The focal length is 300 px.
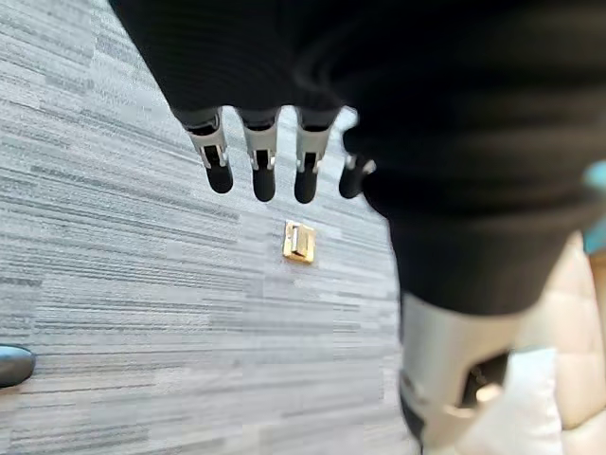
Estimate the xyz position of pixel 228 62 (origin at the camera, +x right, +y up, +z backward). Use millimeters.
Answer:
(-19, 43, -70)

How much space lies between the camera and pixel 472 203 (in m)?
0.051

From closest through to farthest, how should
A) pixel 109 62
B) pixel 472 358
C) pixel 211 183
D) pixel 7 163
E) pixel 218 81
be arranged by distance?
pixel 472 358 < pixel 218 81 < pixel 211 183 < pixel 7 163 < pixel 109 62

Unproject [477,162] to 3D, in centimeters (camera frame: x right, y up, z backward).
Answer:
(2.9, 1.4, -5.0)

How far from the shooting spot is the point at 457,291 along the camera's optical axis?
52 mm

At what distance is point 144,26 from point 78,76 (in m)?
0.766

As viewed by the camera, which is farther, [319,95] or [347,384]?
[347,384]

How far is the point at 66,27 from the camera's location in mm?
608

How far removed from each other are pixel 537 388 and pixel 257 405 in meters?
0.883

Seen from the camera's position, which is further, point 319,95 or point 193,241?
point 193,241

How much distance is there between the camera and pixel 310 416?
798 mm

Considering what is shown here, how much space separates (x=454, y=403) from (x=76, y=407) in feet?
2.228

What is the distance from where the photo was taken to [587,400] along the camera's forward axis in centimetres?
102.6

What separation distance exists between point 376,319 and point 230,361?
1.760ft

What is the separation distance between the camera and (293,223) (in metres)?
0.873

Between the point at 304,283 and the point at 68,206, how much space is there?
22.47 inches

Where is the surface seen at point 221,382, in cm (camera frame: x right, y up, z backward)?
(-19.9, -31.3, -67.3)

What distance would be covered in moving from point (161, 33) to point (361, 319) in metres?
0.986

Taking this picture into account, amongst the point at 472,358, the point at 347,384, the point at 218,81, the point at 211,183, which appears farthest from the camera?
the point at 347,384

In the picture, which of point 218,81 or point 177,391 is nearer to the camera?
point 218,81

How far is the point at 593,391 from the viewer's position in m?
1.052

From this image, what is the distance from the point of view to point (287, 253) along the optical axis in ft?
2.762

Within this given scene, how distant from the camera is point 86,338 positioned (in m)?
0.543
